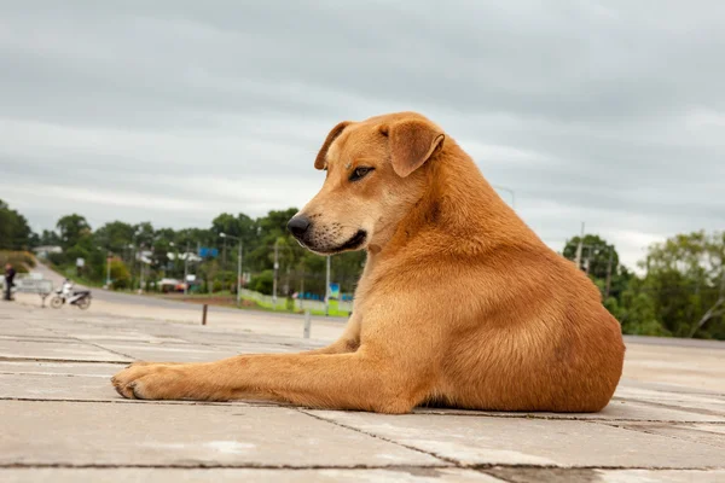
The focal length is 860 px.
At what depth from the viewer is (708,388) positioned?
1485 centimetres

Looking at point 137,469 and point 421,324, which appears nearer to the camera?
point 137,469

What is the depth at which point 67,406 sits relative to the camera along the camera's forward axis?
3430mm

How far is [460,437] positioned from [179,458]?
1.30 meters

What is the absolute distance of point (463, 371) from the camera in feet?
15.0

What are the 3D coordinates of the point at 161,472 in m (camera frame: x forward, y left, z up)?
(2.19, 0.51, -0.59)

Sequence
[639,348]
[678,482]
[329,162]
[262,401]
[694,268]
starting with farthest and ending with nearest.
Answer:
1. [694,268]
2. [639,348]
3. [329,162]
4. [262,401]
5. [678,482]

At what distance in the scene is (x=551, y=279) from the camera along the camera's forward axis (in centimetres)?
480

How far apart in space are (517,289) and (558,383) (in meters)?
0.57

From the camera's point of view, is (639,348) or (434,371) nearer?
(434,371)

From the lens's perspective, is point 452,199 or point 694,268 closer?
point 452,199

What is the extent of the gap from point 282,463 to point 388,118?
3.06 metres

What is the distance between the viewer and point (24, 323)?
15227mm

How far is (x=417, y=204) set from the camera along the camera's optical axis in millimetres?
4852

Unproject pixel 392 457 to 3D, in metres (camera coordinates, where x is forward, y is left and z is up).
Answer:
(2.68, -0.09, -0.67)

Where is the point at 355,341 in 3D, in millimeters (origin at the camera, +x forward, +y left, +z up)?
(5160, 40, -597)

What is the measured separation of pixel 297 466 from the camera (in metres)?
2.39

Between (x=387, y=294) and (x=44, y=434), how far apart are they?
2216 mm

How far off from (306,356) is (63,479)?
224cm

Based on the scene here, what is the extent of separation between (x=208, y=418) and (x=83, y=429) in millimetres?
590

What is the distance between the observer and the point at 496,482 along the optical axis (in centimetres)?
241

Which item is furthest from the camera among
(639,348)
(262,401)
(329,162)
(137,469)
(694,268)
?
(694,268)

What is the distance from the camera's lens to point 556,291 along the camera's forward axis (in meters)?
4.77
